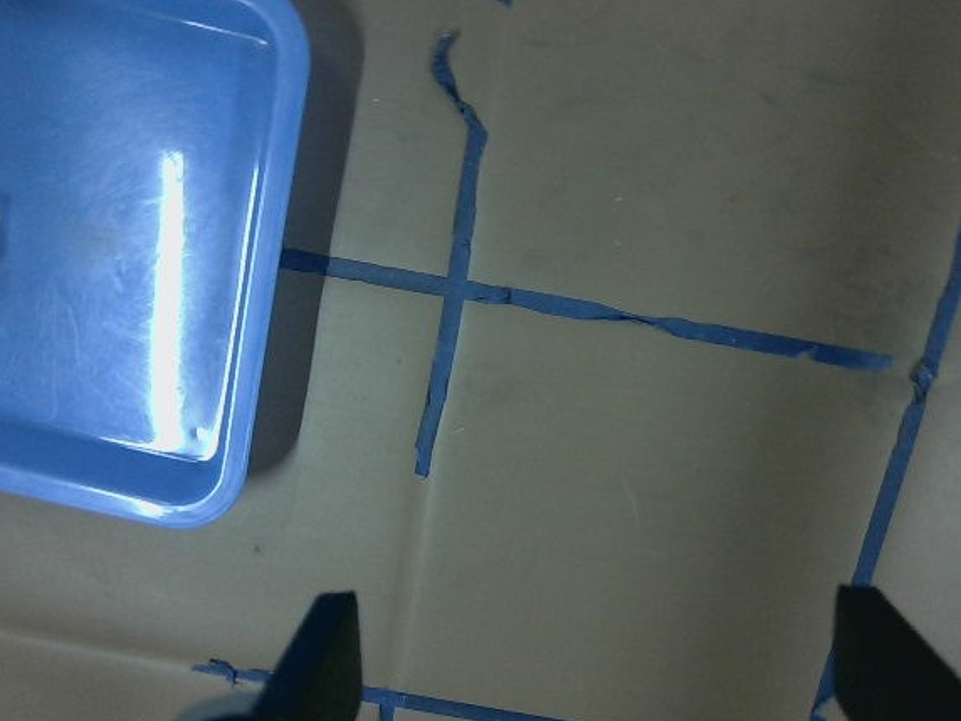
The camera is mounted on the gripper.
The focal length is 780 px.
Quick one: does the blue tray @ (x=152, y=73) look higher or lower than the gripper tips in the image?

The blue tray @ (x=152, y=73) is higher in the image.

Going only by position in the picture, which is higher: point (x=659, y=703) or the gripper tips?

In the picture, the gripper tips appear higher than point (x=659, y=703).

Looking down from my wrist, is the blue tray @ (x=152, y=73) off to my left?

yes

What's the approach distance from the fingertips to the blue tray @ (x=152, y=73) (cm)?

About 22.4 centimetres along the axis.

